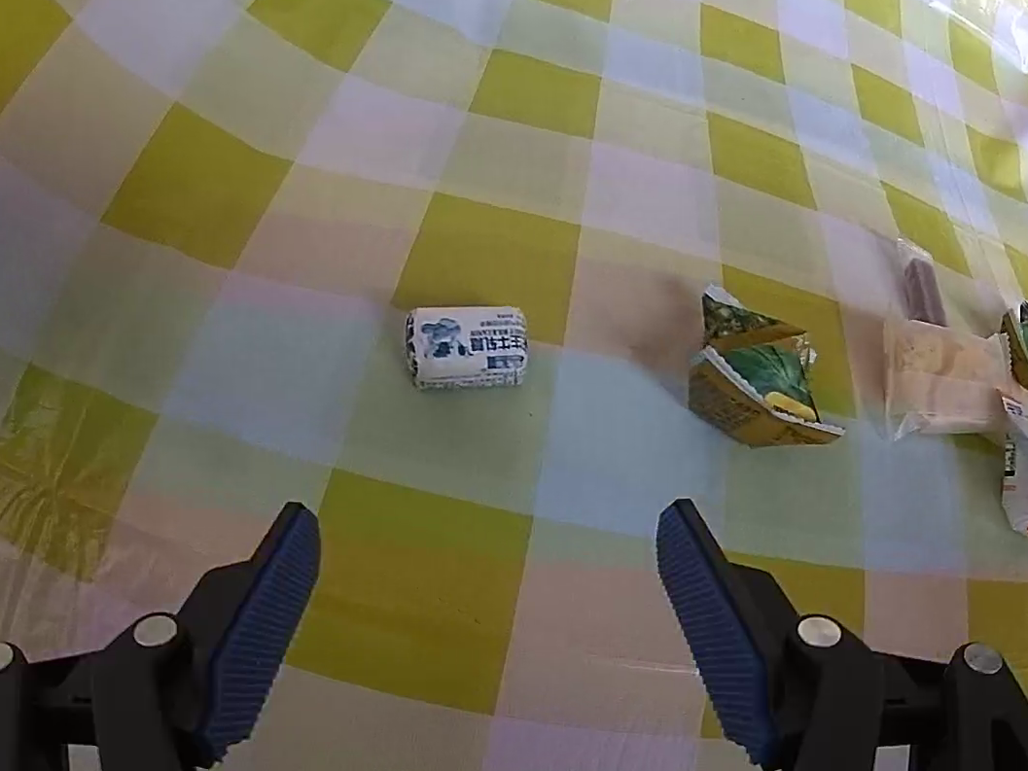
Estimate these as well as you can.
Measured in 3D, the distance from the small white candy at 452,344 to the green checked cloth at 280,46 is 6.4 inches.
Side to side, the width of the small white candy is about 0.9 inches.
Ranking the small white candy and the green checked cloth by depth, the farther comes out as the green checked cloth.
